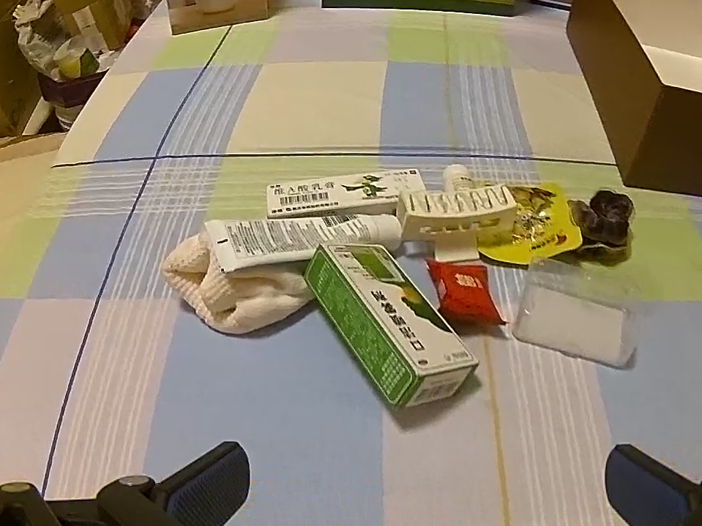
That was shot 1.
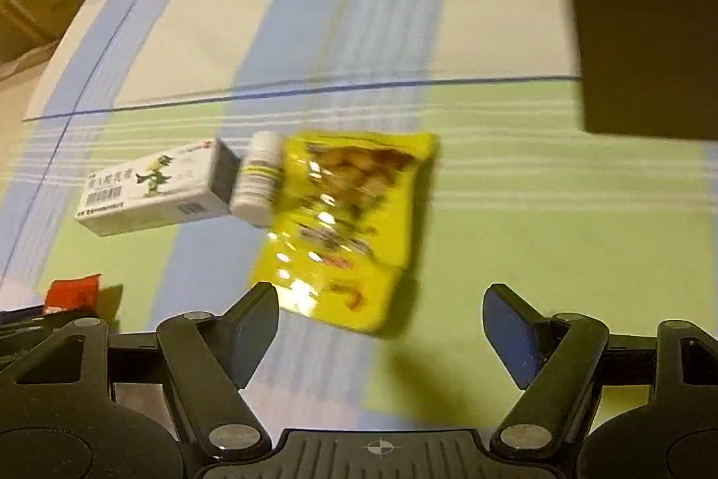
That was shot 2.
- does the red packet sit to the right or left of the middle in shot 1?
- Right
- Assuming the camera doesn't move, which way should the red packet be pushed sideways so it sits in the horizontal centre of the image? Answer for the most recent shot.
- Right
